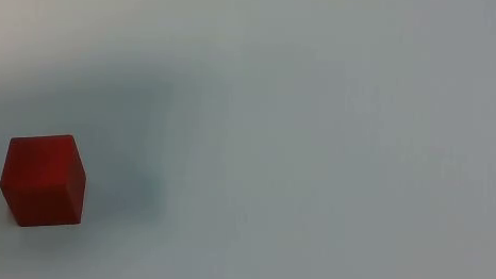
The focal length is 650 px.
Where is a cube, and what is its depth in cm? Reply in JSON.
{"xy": [43, 180], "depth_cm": 46.4}
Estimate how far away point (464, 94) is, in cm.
53.8
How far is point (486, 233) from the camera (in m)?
0.451
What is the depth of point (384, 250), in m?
0.452
